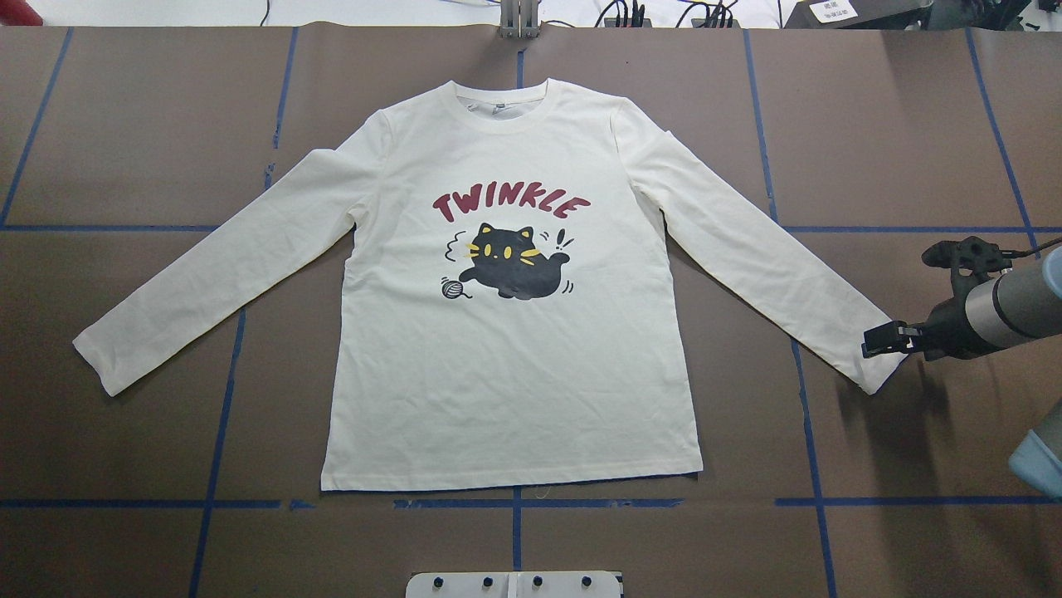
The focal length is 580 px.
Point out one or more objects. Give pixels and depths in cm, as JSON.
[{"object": "red cylinder bottle", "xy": [12, 12], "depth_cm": 110.9}, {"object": "black power adapter brick", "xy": [890, 14], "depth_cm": 113.3}, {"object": "aluminium frame post", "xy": [519, 19], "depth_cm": 99.0}]
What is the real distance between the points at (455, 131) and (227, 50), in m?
0.44
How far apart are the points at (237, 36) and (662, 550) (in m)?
1.09
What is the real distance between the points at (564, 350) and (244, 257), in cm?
50.2
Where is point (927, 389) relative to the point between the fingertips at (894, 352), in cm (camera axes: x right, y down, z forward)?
5.0, 5.3, 0.7
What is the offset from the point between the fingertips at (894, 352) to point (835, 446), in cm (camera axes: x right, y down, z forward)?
-9.6, 12.6, -2.3
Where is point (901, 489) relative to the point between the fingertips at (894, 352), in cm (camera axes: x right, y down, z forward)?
-1.7, 17.8, -4.2
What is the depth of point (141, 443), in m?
0.78
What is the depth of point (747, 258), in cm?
88.8
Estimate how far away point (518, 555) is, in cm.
73.6
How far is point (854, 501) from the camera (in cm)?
76.5
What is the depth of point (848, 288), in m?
0.87
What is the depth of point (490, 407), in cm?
79.7
